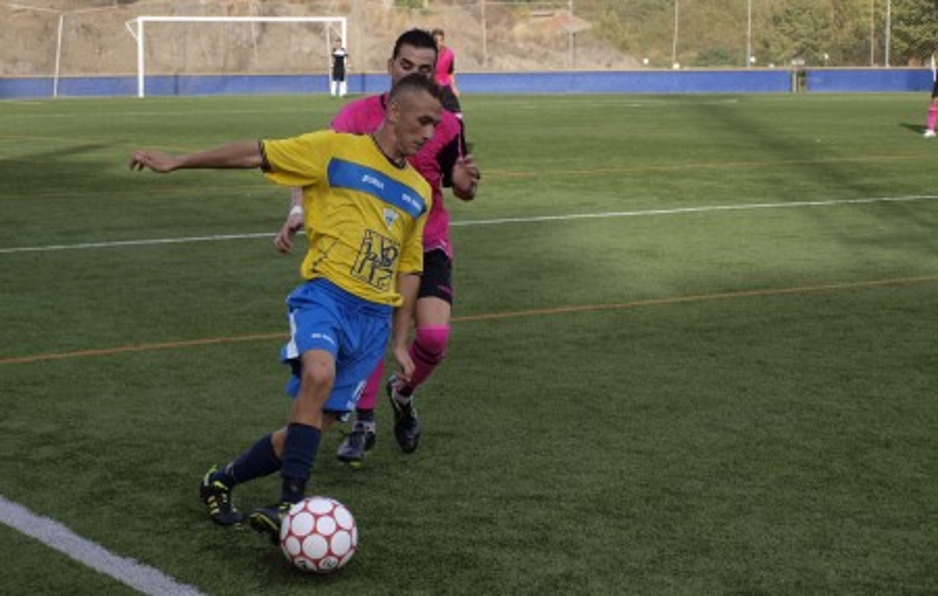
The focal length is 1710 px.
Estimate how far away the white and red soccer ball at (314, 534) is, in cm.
511.3
